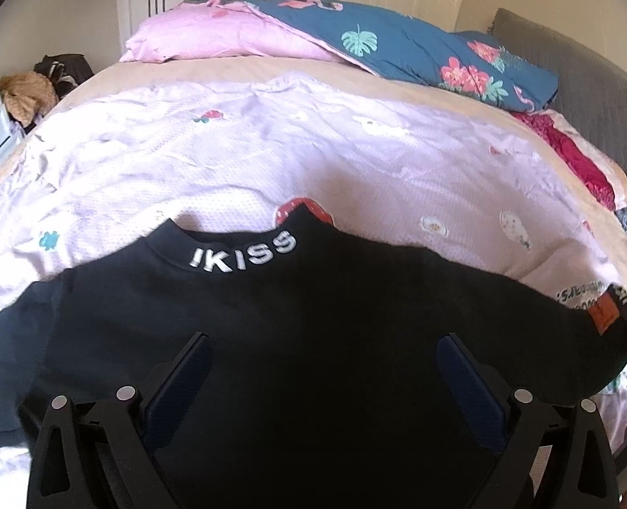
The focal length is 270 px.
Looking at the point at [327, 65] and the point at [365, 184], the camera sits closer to the point at [365, 184].
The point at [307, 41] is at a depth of 69.6cm.
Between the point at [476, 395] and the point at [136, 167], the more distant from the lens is the point at [136, 167].
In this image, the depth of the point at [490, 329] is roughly 20.4cm.
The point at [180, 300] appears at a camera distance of 19.3cm.
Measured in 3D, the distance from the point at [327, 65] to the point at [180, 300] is 81.0cm.
